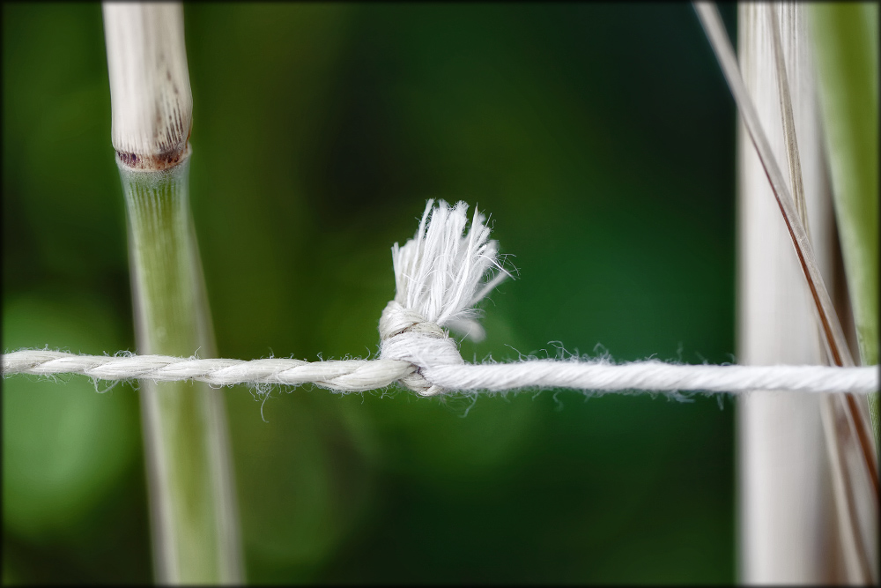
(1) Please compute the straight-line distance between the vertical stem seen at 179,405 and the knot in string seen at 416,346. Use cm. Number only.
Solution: 3.3
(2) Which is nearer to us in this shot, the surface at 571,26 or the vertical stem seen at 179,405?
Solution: vertical stem seen at 179,405
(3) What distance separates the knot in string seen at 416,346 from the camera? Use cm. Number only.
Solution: 5.4
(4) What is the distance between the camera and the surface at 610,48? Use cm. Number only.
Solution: 9.9
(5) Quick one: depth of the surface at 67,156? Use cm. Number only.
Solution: 9.6
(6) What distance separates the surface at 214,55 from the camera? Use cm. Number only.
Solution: 9.7
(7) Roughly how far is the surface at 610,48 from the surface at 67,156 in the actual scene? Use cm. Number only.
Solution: 7.7
